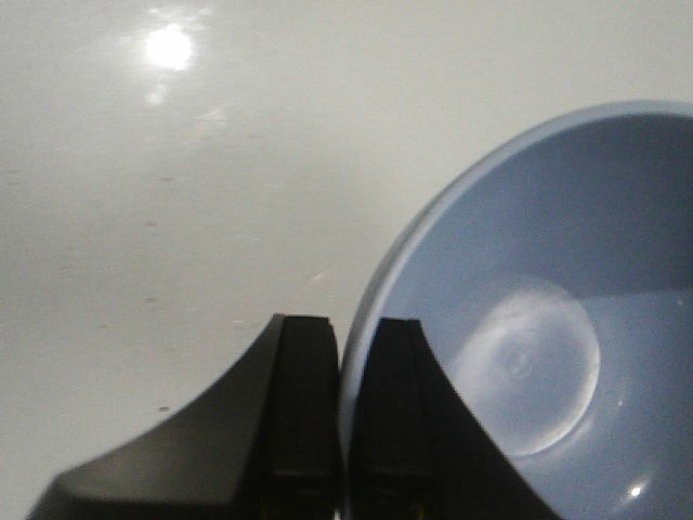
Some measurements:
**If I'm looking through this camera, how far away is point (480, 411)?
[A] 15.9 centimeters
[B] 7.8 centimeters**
A

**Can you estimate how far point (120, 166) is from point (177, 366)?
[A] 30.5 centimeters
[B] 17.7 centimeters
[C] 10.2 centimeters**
C

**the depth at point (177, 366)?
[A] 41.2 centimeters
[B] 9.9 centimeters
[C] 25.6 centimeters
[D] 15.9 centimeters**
C

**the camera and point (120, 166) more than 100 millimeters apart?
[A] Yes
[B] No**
A

